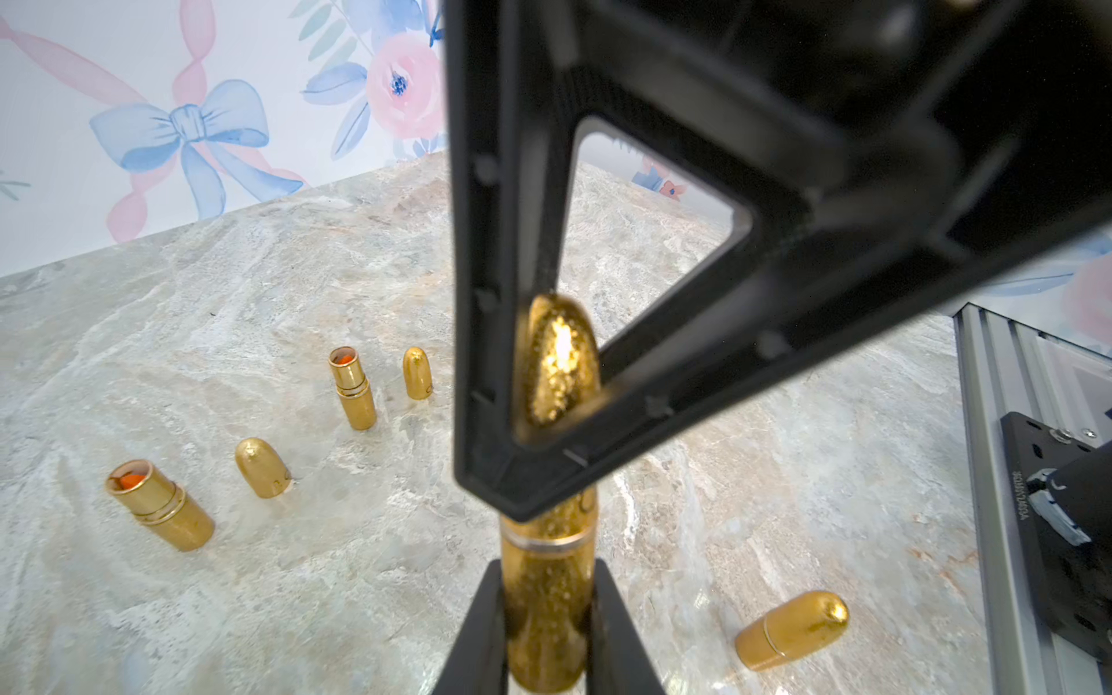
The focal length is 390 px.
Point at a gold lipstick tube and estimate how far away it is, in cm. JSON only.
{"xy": [160, 505], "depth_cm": 18.3}
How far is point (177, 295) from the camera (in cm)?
33.6
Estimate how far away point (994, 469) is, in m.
0.316
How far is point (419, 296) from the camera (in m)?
0.375
